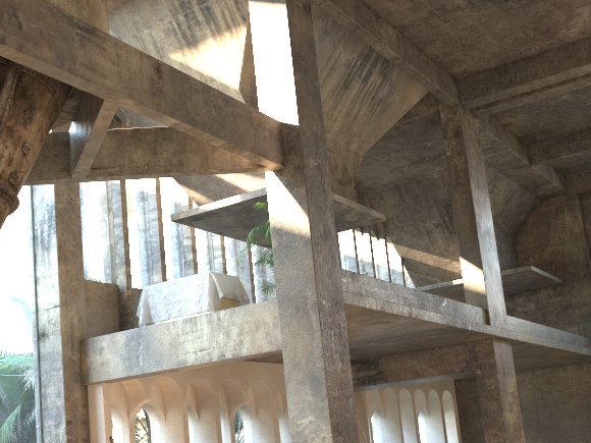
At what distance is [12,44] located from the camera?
27.0 ft

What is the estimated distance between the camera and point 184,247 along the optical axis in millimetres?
17174

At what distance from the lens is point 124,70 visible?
9579 millimetres

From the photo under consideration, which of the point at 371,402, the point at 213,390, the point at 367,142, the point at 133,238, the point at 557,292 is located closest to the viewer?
the point at 213,390

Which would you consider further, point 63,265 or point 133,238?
point 133,238

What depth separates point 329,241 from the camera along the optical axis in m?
12.2

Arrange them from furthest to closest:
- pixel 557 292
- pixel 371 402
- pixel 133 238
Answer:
pixel 133 238 → pixel 557 292 → pixel 371 402

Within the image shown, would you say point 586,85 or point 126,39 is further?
point 586,85

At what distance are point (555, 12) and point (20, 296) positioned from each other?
48.7 meters

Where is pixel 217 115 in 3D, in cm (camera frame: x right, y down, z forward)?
(-95, -128, 1096)

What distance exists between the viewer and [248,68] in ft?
48.2

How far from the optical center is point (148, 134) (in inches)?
472

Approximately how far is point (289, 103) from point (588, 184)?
16.6 m

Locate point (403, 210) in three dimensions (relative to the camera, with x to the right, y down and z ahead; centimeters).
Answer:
(295, -29, 2468)

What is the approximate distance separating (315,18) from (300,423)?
720cm

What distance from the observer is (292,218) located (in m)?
11.9

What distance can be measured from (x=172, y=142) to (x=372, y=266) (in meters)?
12.7

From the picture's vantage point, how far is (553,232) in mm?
26746

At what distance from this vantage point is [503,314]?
18.6 metres

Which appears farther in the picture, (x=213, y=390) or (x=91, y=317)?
(x=213, y=390)

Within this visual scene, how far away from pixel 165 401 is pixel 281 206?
17.5 ft

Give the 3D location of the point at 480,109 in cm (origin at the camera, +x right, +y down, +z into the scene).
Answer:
(397, -239, 1949)

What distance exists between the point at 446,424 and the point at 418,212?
21.4 ft
